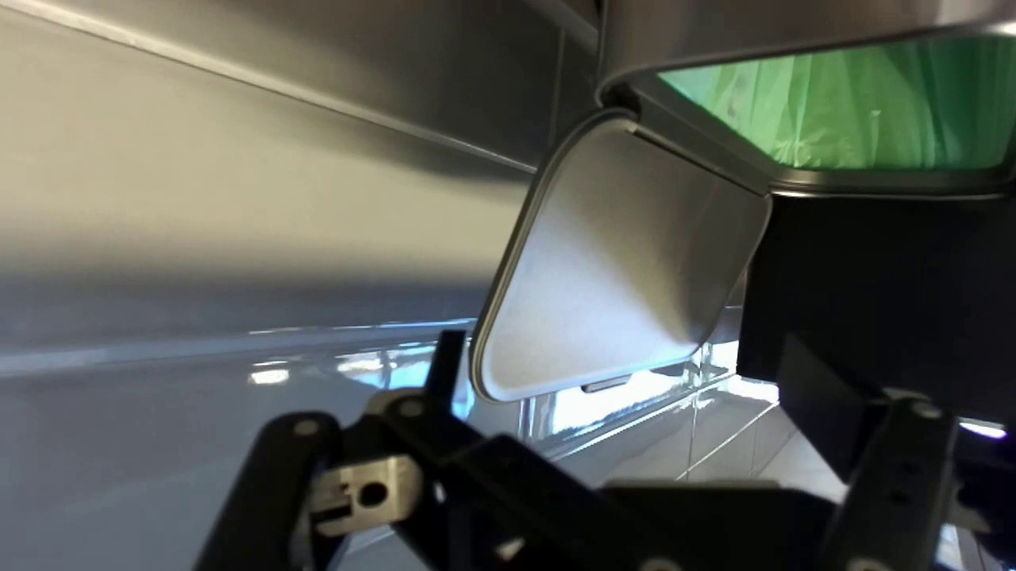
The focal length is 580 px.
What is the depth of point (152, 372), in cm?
20.9
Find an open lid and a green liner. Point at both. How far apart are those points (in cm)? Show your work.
Open lid: at (612, 270), depth ≈ 24.2 cm
Green liner: at (857, 112), depth ≈ 31.5 cm
Gap across the image ≈ 17.0 cm
Depth gap = 31.5 - 24.2 = 7.3 cm
Straight-line distance = √(gap across the image² + depth gap²) = √(17.0² + 7.3²) = 18.5 cm
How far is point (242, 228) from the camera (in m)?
0.226
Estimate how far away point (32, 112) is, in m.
0.169
